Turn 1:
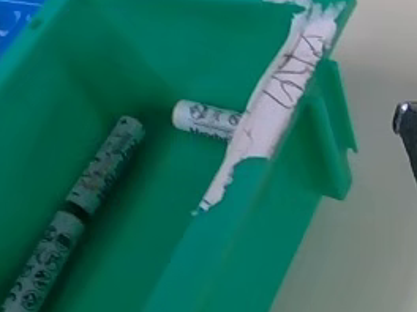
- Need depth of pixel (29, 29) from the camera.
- 22.7 cm
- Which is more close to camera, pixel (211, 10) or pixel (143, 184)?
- Pixel (211, 10)
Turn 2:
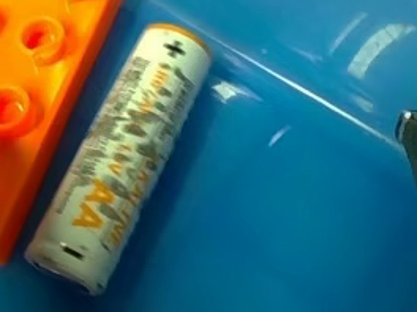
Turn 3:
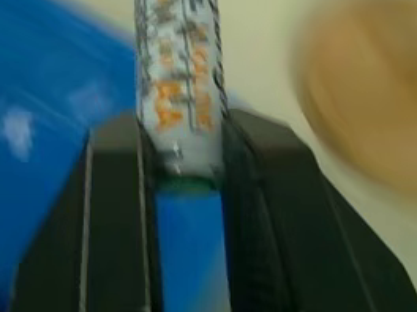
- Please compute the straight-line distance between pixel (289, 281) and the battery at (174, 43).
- 4.8 cm
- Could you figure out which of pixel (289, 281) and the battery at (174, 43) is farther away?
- The battery at (174, 43)
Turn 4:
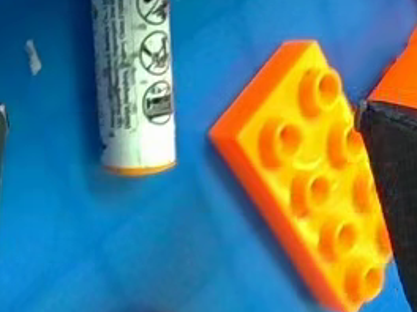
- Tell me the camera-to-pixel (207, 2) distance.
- 12.9 cm
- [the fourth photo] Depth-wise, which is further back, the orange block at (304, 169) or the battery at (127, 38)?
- The orange block
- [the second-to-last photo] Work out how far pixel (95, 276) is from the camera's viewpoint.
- 6.2 cm
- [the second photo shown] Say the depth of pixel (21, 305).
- 10.2 cm
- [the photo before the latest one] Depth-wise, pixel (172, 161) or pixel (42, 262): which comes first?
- Pixel (42, 262)
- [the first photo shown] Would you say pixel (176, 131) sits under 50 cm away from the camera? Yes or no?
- Yes
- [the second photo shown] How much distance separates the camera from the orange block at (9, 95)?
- 10.8 cm
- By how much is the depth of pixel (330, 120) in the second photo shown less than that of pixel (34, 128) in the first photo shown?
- 10.9 cm
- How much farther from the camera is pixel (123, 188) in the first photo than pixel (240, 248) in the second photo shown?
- 14.4 cm
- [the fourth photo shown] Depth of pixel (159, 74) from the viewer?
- 11.1 cm
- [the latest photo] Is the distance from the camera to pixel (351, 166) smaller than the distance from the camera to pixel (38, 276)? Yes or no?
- No
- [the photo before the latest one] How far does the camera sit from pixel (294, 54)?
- 30.9 cm
